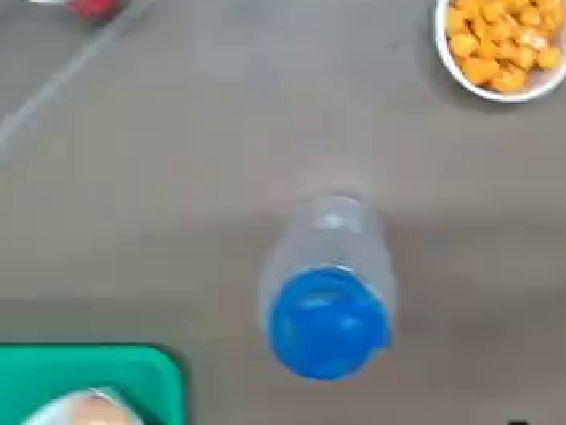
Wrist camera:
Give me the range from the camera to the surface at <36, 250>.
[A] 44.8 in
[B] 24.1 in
B
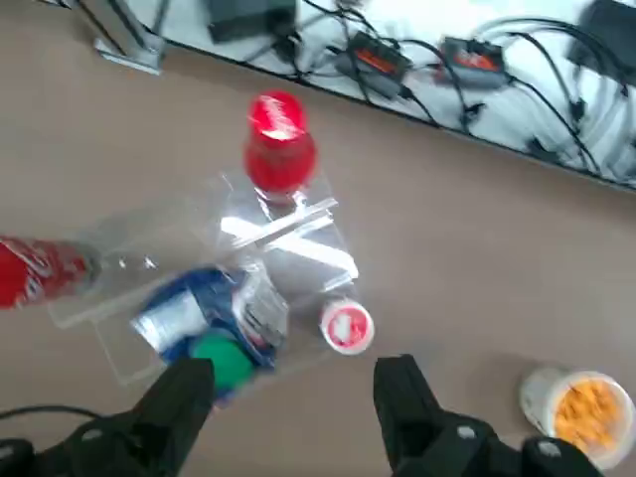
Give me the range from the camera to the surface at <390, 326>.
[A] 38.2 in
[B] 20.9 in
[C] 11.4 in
B
